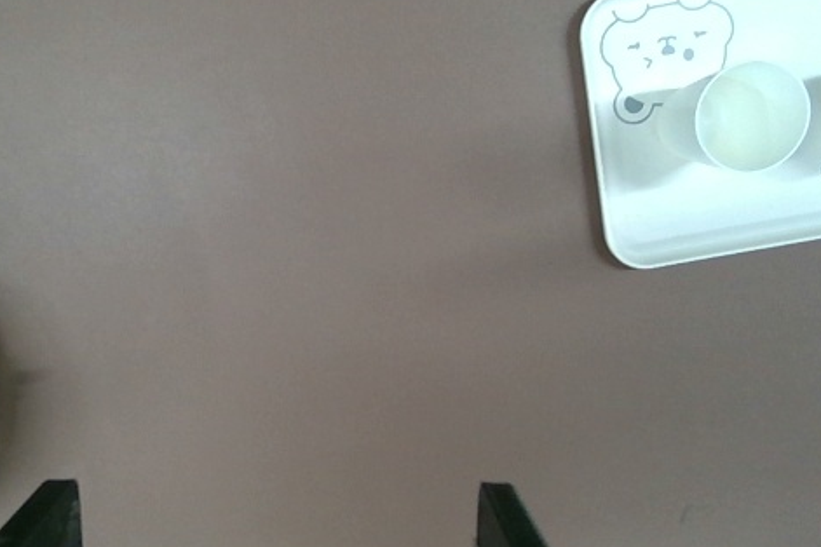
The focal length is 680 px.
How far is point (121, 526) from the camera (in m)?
0.615
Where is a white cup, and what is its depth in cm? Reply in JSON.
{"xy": [743, 117], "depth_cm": 48.5}
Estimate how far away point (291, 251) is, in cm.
57.0
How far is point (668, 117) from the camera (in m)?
0.510
